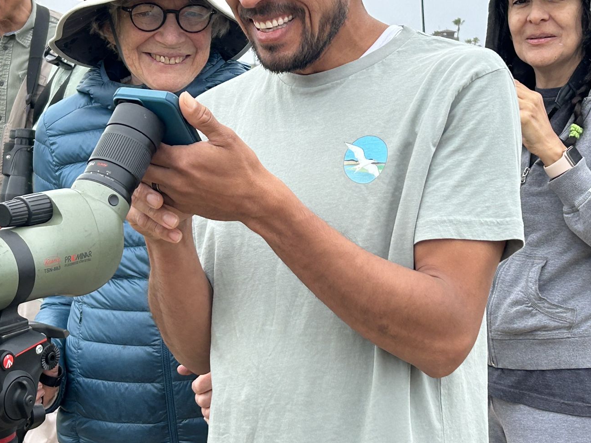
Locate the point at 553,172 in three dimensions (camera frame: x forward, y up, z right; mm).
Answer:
(2271, 121, 639)

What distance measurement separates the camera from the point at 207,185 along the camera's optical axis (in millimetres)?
1339

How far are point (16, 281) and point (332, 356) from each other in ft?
1.65

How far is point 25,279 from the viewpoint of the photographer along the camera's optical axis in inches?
55.4

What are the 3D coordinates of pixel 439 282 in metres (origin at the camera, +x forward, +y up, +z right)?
(1.40, -0.09, 0.22)

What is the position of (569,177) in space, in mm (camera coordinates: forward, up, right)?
(2247, 108, 672)

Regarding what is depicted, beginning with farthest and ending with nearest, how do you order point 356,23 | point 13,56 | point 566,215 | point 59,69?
point 13,56
point 59,69
point 566,215
point 356,23

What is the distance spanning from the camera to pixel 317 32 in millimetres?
1565

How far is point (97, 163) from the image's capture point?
54.3 inches

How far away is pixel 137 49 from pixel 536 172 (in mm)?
1098

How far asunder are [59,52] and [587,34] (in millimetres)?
1474

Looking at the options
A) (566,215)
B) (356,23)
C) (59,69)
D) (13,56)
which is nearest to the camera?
(356,23)

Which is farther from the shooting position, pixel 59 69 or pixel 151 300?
pixel 59 69

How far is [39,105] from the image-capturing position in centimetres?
391

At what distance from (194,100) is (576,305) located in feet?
4.46

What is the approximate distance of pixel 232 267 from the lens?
1654mm

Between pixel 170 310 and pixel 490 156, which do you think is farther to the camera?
pixel 170 310

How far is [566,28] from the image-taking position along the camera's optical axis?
256cm

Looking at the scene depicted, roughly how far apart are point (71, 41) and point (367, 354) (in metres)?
1.45

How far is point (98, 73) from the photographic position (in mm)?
2555

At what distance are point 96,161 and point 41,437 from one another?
2687 mm

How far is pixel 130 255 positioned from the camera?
240 centimetres

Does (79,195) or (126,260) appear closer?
(79,195)
